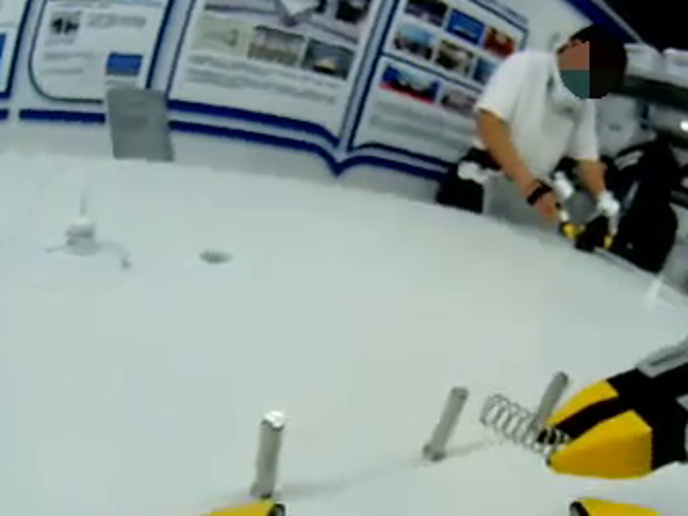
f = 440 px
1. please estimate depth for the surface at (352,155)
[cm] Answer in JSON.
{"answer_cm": 240.3}
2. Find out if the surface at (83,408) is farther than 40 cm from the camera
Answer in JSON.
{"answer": false}
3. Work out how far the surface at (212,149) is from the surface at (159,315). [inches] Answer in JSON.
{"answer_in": 74.8}
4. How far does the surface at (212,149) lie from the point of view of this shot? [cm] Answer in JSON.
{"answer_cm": 210.1}
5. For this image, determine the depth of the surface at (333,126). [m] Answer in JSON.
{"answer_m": 2.295}
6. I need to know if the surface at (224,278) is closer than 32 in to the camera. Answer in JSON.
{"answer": true}
